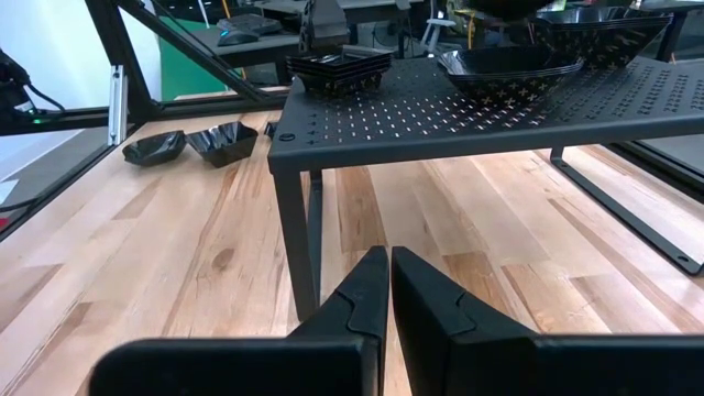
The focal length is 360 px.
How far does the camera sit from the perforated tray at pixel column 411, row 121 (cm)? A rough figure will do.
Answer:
22 centimeters
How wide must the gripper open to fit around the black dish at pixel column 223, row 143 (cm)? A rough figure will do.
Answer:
9 centimeters
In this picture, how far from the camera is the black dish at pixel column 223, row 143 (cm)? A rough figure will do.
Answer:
51 centimeters
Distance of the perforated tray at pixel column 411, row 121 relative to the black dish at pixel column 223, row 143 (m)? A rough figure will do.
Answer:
0.37 meters
